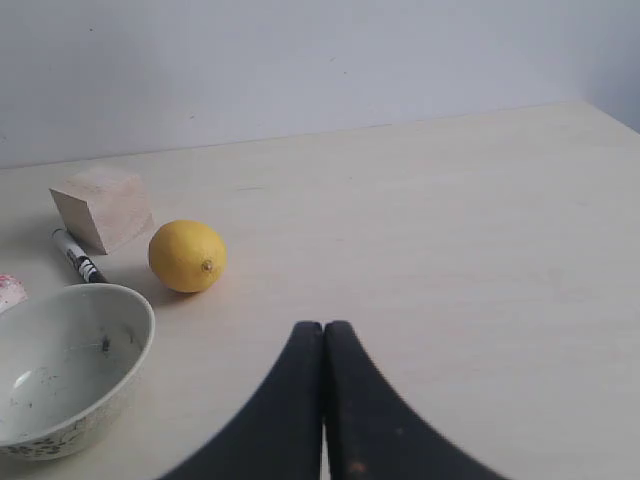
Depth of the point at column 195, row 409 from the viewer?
around 32 centimetres
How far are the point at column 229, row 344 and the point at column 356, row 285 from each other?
around 11 centimetres
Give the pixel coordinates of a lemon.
column 187, row 255
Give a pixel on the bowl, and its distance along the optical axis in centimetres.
column 63, row 365, 35 centimetres
